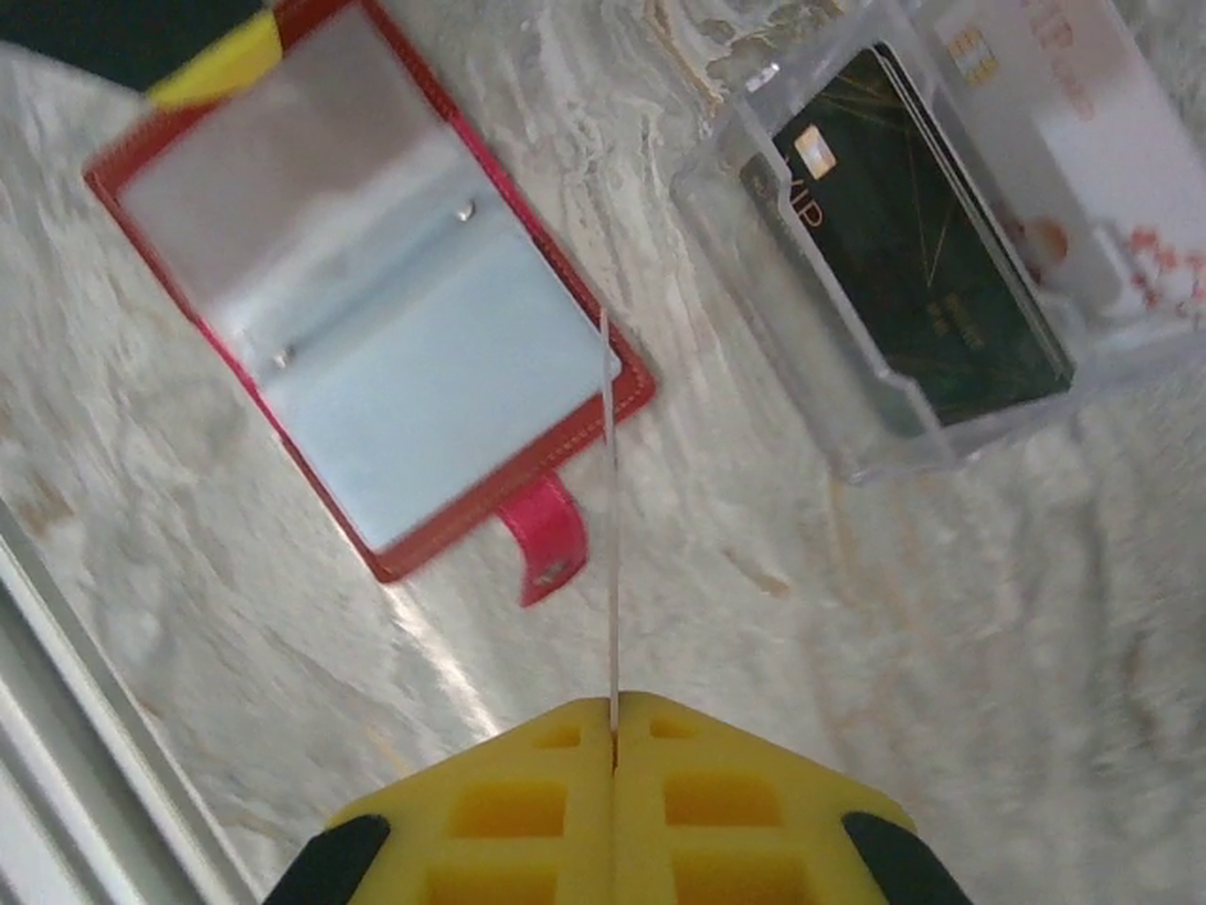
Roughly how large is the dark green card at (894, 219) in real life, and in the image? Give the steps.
Actual span ≈ 8.6 cm
Edges: (821, 95), (1005, 407)
Span in pixels = sqrt((1005 - 821)^2 + (407 - 95)^2) = 362 px
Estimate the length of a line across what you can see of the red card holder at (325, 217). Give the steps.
Actual span ≈ 10.2 cm
Edges: (264, 410), (533, 212)
Span in pixels = sqrt((533 - 264)^2 + (410 - 212)^2) = 334 px
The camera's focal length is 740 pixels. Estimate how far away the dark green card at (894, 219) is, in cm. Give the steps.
Distance = focal length * actual span / span in pixels = 740 * 8.6 / 362 = 17.6 cm
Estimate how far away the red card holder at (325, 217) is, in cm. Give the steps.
Distance = focal length * actual span / span in pixels = 740 * 10.2 / 334 = 22.6 cm
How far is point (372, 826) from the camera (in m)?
0.062
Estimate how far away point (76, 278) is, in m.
0.233
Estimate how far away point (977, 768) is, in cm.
22.2
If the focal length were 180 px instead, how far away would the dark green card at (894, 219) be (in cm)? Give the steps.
Distance = focal length * actual span / span in pixels = 180 * 8.6 / 362 = 4.3 cm
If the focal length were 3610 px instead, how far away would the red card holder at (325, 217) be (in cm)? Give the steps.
Distance = focal length * actual span / span in pixels = 3610 * 10.2 / 334 = 110.2 cm
